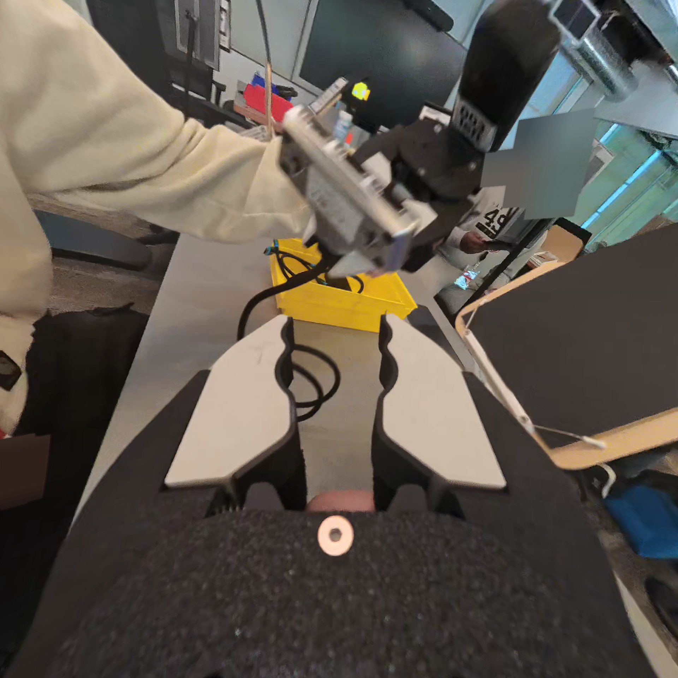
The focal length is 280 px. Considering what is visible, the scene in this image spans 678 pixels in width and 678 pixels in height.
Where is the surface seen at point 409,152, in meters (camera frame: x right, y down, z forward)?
(0.055, -0.146, 0.222)

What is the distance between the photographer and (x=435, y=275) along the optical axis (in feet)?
4.838

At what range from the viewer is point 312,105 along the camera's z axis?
2.158 metres

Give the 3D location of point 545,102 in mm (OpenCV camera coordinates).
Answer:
(3594, -4110, 4945)

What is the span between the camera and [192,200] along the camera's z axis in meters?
0.329

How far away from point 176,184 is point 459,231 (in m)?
1.319

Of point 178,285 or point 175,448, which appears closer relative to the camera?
point 175,448

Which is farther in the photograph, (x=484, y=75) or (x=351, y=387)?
(x=351, y=387)

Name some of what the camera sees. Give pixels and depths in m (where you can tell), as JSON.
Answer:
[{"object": "black wood-edged panel", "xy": [568, 348], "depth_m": 0.463}, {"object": "coil", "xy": [319, 381], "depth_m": 0.496}, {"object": "yellow bin", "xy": [341, 308], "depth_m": 0.578}, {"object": "black cable", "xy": [253, 301]}, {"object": "grey table", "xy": [205, 293], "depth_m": 0.530}, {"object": "switch", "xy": [348, 198], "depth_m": 0.148}]

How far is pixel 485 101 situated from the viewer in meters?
0.184

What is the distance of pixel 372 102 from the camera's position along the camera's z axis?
327.0 centimetres

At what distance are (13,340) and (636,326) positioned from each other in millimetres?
851

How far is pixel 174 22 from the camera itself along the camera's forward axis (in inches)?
60.41

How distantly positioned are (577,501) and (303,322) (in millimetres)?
549

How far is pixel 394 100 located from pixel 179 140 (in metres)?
3.988

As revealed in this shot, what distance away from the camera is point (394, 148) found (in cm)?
22.7

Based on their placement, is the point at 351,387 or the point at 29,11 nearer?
the point at 29,11

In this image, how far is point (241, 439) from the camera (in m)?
0.070
